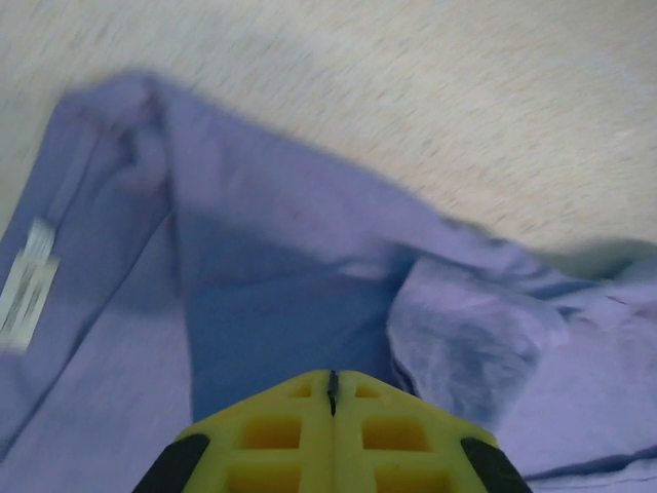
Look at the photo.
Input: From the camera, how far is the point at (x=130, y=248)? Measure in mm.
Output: Looks like 202 millimeters.
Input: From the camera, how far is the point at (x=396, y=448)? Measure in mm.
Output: Looks like 71 millimeters.
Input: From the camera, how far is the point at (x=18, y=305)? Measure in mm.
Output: Looks like 179 millimeters.
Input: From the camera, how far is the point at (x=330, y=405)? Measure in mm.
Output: Looks like 72 millimeters.
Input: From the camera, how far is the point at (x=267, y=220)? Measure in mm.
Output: Looks like 231 millimeters.
